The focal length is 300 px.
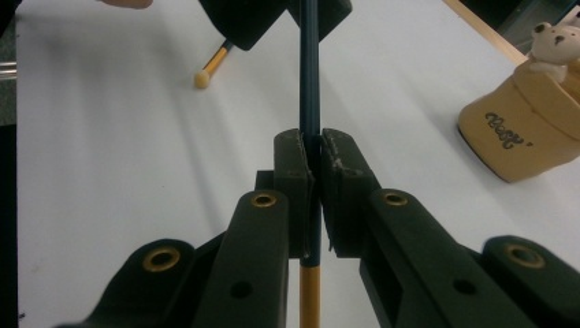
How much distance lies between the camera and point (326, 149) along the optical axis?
96mm

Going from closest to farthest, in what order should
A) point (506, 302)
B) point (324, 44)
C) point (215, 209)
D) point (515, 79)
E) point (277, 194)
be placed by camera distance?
point (506, 302), point (277, 194), point (215, 209), point (515, 79), point (324, 44)

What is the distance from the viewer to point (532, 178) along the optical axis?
256 millimetres

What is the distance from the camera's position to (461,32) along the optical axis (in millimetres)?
393

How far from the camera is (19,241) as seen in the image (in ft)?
0.47

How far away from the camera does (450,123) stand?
10.73 inches

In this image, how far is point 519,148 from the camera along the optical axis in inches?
8.70

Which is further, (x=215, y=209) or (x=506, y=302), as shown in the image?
(x=215, y=209)

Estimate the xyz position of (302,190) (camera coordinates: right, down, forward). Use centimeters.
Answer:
(0.4, 0.7, 8.1)

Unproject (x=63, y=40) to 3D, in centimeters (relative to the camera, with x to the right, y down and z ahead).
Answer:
(-17.1, -9.3, 22.3)

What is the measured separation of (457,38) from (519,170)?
0.736 feet

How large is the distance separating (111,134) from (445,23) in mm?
418

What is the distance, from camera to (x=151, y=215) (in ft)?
0.54

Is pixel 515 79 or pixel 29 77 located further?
pixel 515 79

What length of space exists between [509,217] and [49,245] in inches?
11.57

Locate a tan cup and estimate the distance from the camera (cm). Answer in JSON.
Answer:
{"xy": [527, 130], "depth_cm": 21.3}

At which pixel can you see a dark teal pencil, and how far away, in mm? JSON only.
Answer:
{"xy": [311, 82], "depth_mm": 114}

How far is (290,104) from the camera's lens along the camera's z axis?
23.8 centimetres

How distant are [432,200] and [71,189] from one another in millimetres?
230
